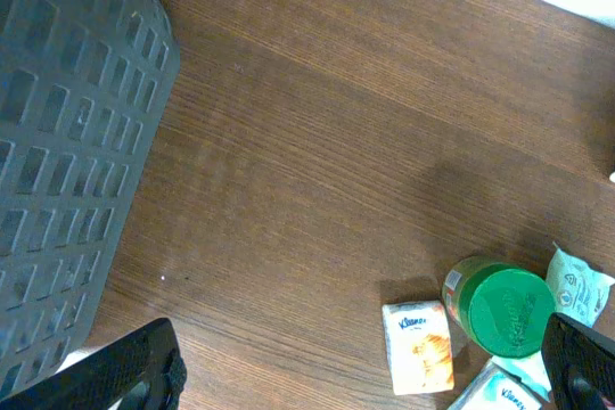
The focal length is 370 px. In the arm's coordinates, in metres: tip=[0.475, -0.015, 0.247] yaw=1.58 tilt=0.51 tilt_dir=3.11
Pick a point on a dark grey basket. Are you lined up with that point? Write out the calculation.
Dark grey basket: at (90, 55)
Going straight down, the gripper lands at: (355, 257)
Gap right in the picture ≈ -0.167 m
Gap up in the picture ≈ 0.132 m
Picture right, in the arm's axes = (cos(yaw), sin(yaw)) = (cos(1.58), sin(1.58)) = (-0.009, 1.000)
Picture up, in the arm's axes = (-sin(yaw), cos(yaw)) = (-1.000, -0.009)
Move = gap right × picture right + gap up × picture up = -0.167 × (-0.009, 1.000) + 0.132 × (-1.000, -0.009) = (-0.130, -0.168) m
New position = tip + move = (0.475, -0.015) + (-0.130, -0.168) = (0.345, -0.183) m
Distance to move = √((-0.130)² + (-0.168)²) = 0.212 m
Lined up (within 0.02 m)? 0.212 ≥ 0.02, so no
